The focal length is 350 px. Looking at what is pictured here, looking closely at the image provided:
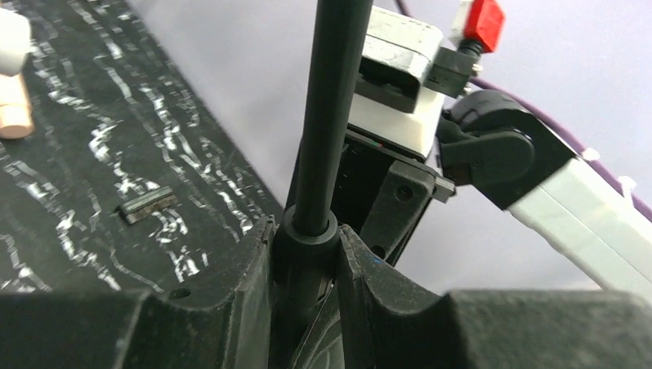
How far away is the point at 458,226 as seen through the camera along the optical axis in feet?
1.962

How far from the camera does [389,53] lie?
0.462 ft

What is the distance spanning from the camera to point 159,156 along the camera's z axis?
1.502 feet

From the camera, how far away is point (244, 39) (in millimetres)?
591

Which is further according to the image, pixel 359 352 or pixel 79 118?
pixel 79 118

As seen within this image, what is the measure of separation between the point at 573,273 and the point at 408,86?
585 mm

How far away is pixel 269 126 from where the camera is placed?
62.4cm

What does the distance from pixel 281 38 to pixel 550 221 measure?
1.554 feet

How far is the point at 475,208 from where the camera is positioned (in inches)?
22.90

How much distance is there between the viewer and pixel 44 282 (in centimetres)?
27.8

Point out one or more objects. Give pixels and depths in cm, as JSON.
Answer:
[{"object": "black stand", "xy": [332, 95], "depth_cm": 8.3}]

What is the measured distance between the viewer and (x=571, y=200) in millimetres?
241

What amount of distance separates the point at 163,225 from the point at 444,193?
339 millimetres

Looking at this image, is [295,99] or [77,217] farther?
[295,99]

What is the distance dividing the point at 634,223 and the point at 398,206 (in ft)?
0.636

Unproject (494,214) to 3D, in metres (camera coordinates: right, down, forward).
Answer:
(0.272, 0.048, 0.578)

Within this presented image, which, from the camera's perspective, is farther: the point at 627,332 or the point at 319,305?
the point at 319,305

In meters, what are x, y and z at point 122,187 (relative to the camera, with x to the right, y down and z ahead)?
(-0.229, 0.003, 0.386)
